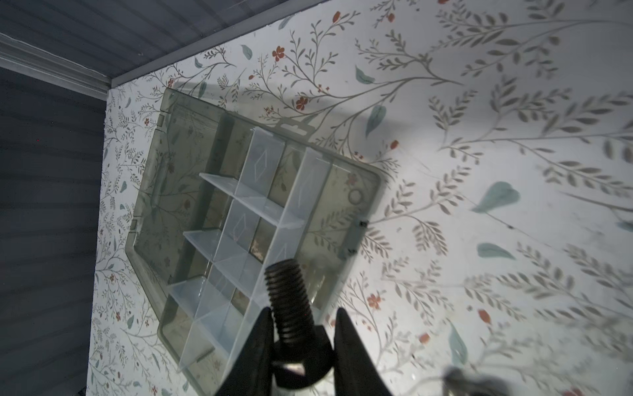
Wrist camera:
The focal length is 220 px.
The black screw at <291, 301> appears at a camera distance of 0.085 m.
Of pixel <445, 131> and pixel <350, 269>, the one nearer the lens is pixel <445, 131>.
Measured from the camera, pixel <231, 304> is 0.301 m away.
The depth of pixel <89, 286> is 0.576 m.
